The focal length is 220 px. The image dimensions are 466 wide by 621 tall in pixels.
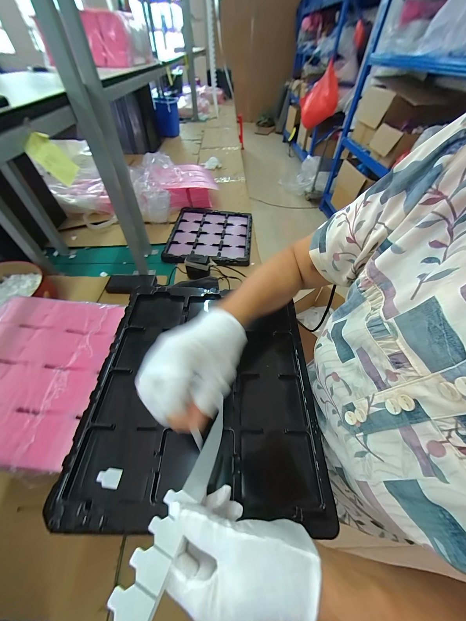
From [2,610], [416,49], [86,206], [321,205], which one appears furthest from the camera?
[321,205]

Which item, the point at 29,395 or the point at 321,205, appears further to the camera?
the point at 321,205

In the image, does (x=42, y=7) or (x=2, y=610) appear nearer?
(x=2, y=610)

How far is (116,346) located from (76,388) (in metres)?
0.13

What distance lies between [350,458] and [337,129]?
2.66 m

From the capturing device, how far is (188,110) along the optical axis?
7.017ft

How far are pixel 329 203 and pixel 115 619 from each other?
2760 millimetres

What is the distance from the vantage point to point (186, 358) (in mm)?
197

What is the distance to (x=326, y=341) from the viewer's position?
0.27m

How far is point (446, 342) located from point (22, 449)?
0.55m

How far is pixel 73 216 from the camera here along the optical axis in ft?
3.32

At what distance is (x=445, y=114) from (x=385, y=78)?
0.53m

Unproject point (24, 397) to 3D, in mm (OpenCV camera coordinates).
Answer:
(-376, 157, 396)

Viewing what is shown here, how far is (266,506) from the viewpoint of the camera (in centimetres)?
45.5

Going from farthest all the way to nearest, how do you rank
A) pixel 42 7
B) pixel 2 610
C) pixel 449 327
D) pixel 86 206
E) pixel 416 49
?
pixel 416 49 > pixel 86 206 > pixel 42 7 > pixel 2 610 > pixel 449 327

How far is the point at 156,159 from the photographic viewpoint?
1036mm

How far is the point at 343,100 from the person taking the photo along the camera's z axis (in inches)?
75.42

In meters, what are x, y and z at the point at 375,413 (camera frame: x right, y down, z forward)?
(0.132, 0.095, 0.204)

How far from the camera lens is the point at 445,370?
14.9cm

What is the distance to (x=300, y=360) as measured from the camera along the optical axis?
37.7 cm

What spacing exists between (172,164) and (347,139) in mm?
1626

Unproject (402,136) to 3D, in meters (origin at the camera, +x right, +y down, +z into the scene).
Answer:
(1.038, -1.069, 1.347)

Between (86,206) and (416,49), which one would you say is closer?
(86,206)
